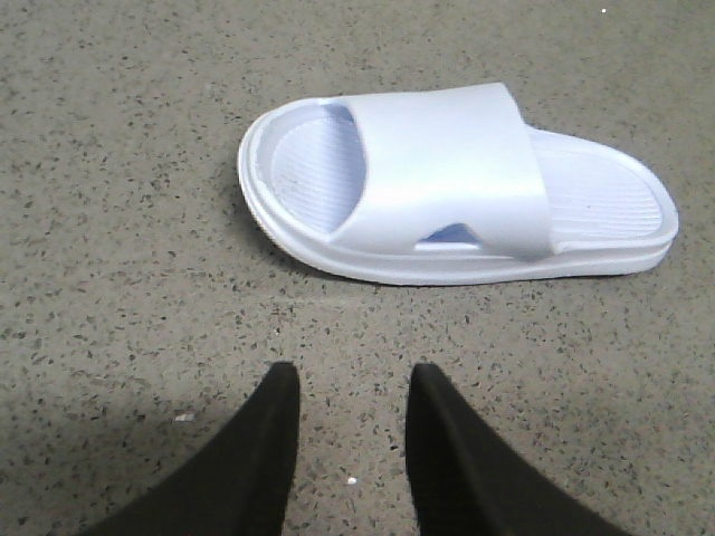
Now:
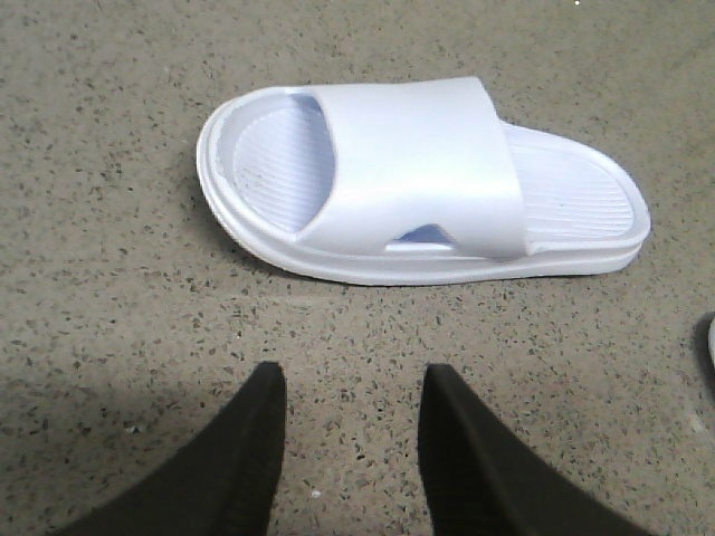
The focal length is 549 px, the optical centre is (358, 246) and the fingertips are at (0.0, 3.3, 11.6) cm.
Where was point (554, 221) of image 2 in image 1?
[581, 222]
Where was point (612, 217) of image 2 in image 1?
[640, 217]
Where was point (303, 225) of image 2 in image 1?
[336, 226]
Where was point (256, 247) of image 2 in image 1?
[293, 247]
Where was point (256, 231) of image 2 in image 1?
[293, 233]
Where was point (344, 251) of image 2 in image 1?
[375, 251]
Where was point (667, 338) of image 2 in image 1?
[699, 338]
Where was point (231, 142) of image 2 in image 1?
[269, 150]
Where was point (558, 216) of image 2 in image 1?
[584, 217]
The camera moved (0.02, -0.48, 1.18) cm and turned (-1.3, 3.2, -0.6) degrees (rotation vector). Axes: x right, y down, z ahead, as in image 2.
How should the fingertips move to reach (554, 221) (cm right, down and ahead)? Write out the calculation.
In image 1: (581, 222)
Lens distortion: small
Without the rotation = (581, 222) rotated by (1.3, -3.2, 0.6) degrees = (547, 212)
Shift in y = 212 - 221 = -9 px, too small to triangulate
Estimated depth: about 26.7 cm
Right of the camera = (x - centre x) * depth / focal length = (554 - 358) * 26.7 / 549 = 9.5 cm
Down from the camera = (y - centre y) * depth / focal length = (221 - 246) * 26.7 / 549 = -1.2 cm
Offset = (right, down, depth) - fingertips = (9.5, -1.2, 26.7) - (0.0, 3.3, 11.6) = (9.5, -4.5, 15.1) cm
Would the fingertips close on that exact spot? no
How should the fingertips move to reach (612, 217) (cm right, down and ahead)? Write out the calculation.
In image 1: (640, 217)
Lens distortion: small
Without the rotation = (640, 217) rotated by (1.3, -3.2, 0.6) degrees = (603, 208)
Shift in x = 603 - 612 = -9 px, too small to triangulate
Estimated depth: about 28.2 cm
Right of the camera = (x - centre x) * depth / focal length = (612 - 358) * 28.2 / 549 = 13.0 cm
Down from the camera = (y - centre y) * depth / focal length = (217 - 246) * 28.2 / 549 = -1.5 cm
Offset = (right, down, depth) - fingertips = (13.0, -1.5, 28.2) - (0.0, 3.3, 11.6) = (13.0, -4.8, 16.6) cm
Would the fingertips close on that exact spot? no
